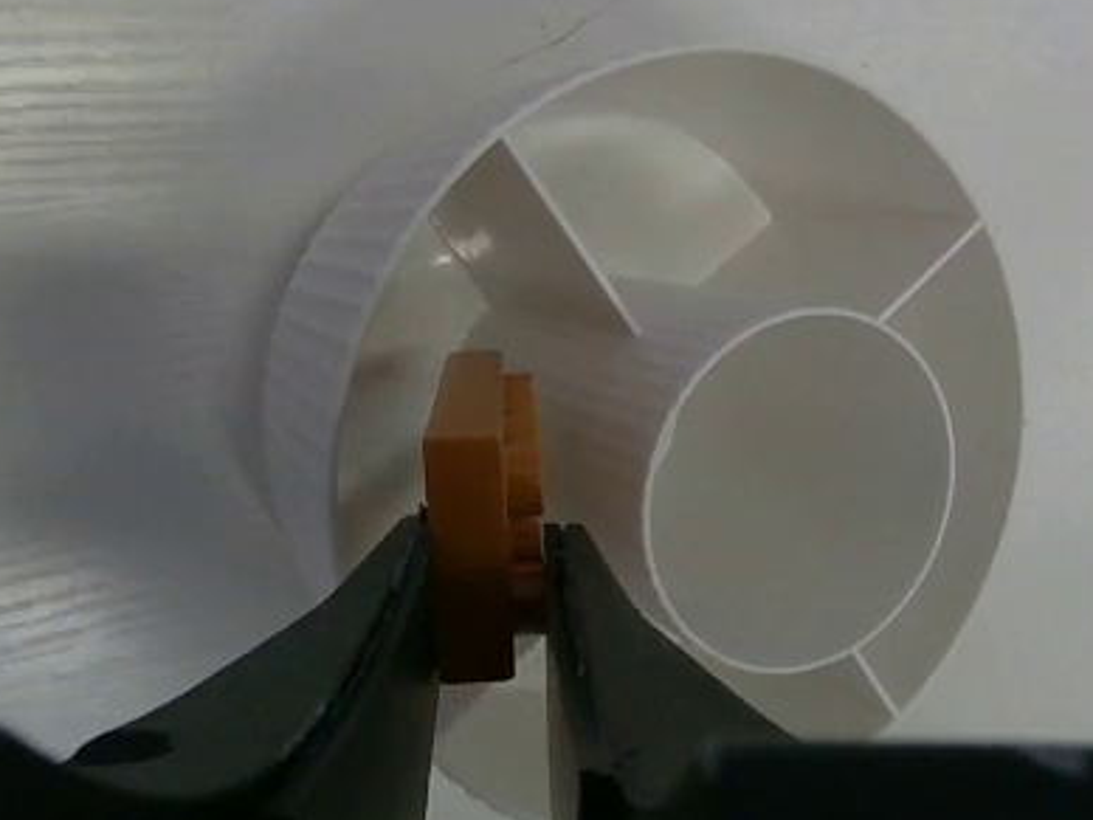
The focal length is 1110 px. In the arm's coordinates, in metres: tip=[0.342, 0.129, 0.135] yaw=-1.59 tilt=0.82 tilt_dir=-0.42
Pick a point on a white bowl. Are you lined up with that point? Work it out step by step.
White bowl: at (325, 345)
Where the gripper would land if lowered straight down: (493, 543)
Gap right in the image ≈ -0.013 m
Gap up in the image ≈ 0.024 m
Image right, in the arm's axes = (cos(yaw), sin(yaw)) = (cos(-1.59), sin(-1.59)) = (-0.019, -1.000)
Image up, in the arm's axes = (-sin(yaw), cos(yaw)) = (1.000, -0.019)
Move = gap right × image right + gap up × image up = -0.013 × (-0.019, -1.000) + 0.024 × (1.000, -0.019) = (0.024, 0.013) m
New position = tip + move = (0.342, 0.129) + (0.024, 0.013) = (0.366, 0.142) m
Distance to move = √(0.024² + 0.013²) = 0.027 m
Lined up (within 0.02 m)? 0.027 ≥ 0.02, so no
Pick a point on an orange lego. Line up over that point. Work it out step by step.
Orange lego: at (469, 491)
Where the gripper would land if lowered straight down: (493, 543)
Gap right in the image ≈ -0.007 m
Gap up in the image ≈ 0.011 m
Image right, in the arm's axes = (cos(yaw), sin(yaw)) = (cos(-1.59), sin(-1.59)) = (-0.019, -1.000)
Image up, in the arm's axes = (-sin(yaw), cos(yaw)) = (1.000, -0.019)
Move = gap right × image right + gap up × image up = -0.007 × (-0.019, -1.000) + 0.011 × (1.000, -0.019) = (0.011, 0.007) m
New position = tip + move = (0.342, 0.129) + (0.011, 0.007) = (0.353, 0.136) m
Distance to move = √(0.011² + 0.007²) = 0.013 m
Lined up to begin with (within 0.02 m)? 0.013 < 0.02, so yes
